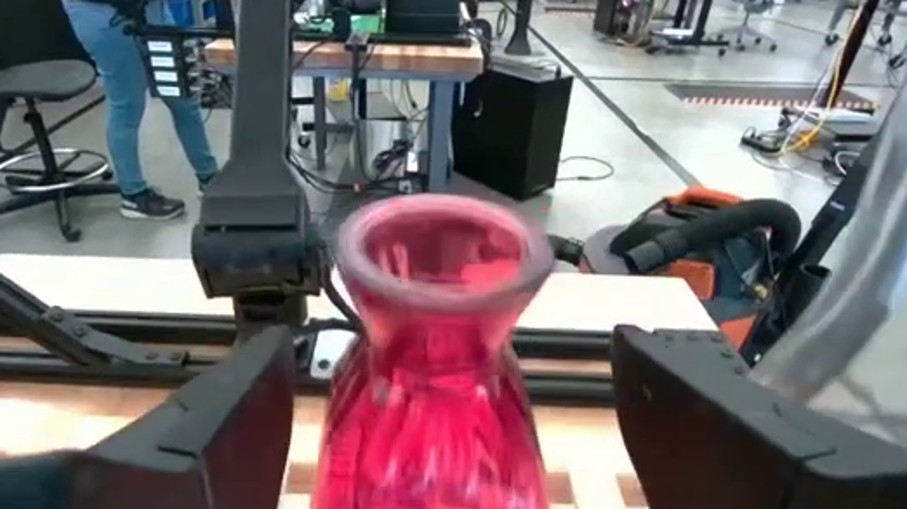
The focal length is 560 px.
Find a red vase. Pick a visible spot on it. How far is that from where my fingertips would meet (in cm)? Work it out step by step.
Where the fingertips would meet: at (452, 363), depth ≈ 10.9 cm
Red vase: at (430, 499), depth ≈ 9.8 cm
Forward = object depth - fingertip depth = 9.8 - 10.9 = -1.1 cm
Right of the fingertips ≈ -0.5 cm
Down from the fingertips ≈ 2.2 cm
Distance = √(forward² + right² + down²) = √((-1.1)² + (-0.5)² + 2.2²) = 2.5 cm
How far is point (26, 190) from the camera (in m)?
2.371
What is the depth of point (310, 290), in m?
0.404
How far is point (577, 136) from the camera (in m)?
3.427
